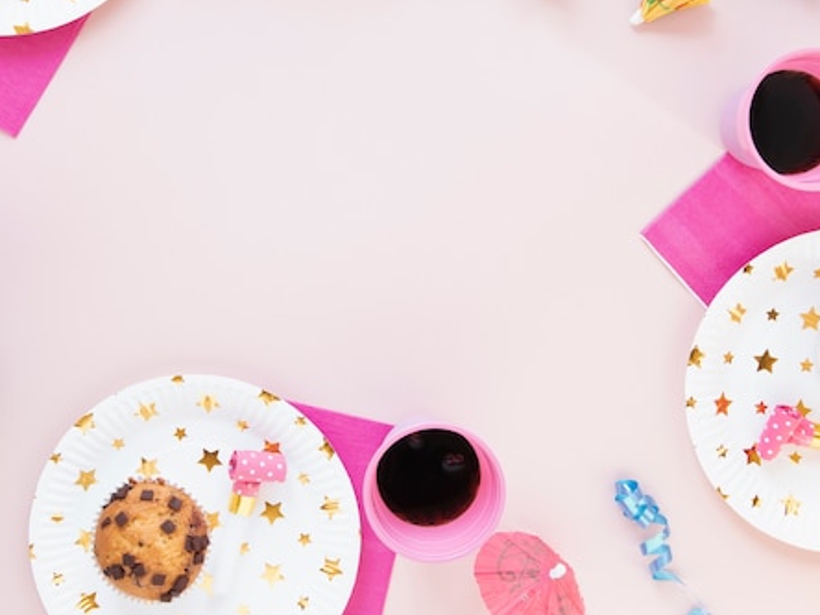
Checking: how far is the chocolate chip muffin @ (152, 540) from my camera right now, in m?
0.743 m
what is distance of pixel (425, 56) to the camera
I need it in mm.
786 mm
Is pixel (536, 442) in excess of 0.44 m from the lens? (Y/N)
Y
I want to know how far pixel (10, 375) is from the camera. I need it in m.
0.789 m
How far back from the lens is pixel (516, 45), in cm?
78.6 cm
